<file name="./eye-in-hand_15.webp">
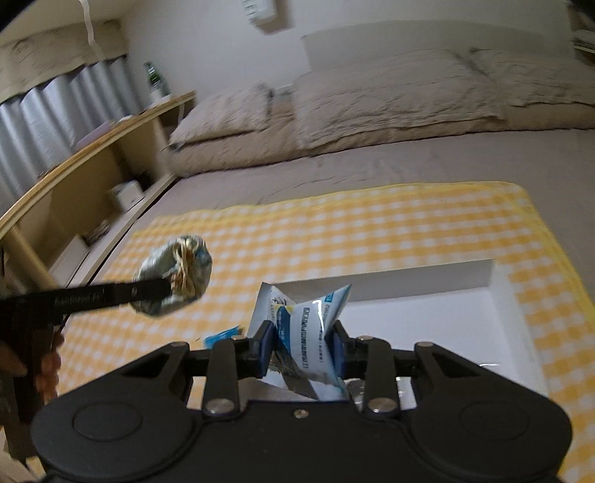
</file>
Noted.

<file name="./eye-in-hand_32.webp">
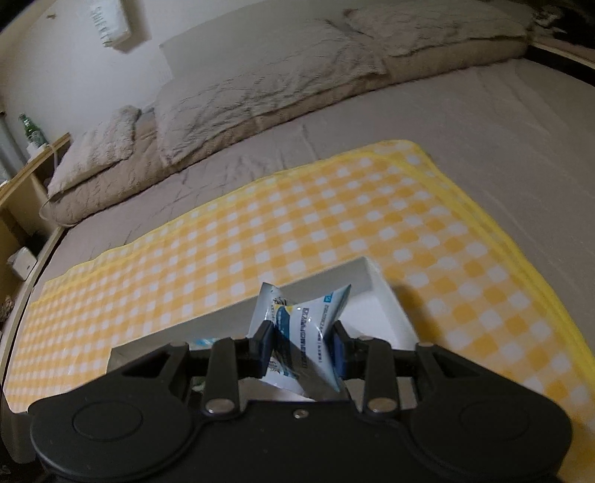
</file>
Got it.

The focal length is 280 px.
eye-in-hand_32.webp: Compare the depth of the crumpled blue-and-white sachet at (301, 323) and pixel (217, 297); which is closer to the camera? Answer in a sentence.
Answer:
Between the crumpled blue-and-white sachet at (301, 323) and pixel (217, 297), the one more in the foreground is the crumpled blue-and-white sachet at (301, 323).
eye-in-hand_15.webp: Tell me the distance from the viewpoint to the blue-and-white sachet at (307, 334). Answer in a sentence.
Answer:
Looking through the camera, the blue-and-white sachet at (307, 334) is about 12.1 cm away.
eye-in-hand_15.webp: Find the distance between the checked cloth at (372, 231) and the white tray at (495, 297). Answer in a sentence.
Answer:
The straight-line distance between the checked cloth at (372, 231) and the white tray at (495, 297) is 25.0 cm.
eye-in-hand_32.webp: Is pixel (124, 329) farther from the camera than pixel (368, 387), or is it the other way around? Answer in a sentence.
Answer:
Of the pair pixel (124, 329) and pixel (368, 387), the one farther out is pixel (124, 329).
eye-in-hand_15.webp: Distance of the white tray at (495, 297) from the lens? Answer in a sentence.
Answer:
The white tray at (495, 297) lies at roughly 30.2 cm from the camera.
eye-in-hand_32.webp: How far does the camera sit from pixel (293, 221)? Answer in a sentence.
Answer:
The camera sees pixel (293, 221) at a depth of 38.9 cm.
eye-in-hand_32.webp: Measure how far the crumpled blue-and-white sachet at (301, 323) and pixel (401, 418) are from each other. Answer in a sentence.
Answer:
A string stretched from the crumpled blue-and-white sachet at (301, 323) to pixel (401, 418) would measure 7.5 cm.
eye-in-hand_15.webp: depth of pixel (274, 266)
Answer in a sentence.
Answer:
The depth of pixel (274, 266) is 49.2 cm.
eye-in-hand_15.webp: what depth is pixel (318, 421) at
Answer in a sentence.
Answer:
Pixel (318, 421) sits 5.2 cm from the camera.
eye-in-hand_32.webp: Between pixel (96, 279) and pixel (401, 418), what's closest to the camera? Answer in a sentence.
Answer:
Comparing pixel (96, 279) and pixel (401, 418), the smaller distance from the camera belongs to pixel (401, 418).
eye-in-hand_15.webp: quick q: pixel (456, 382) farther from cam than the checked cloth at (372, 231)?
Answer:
No.
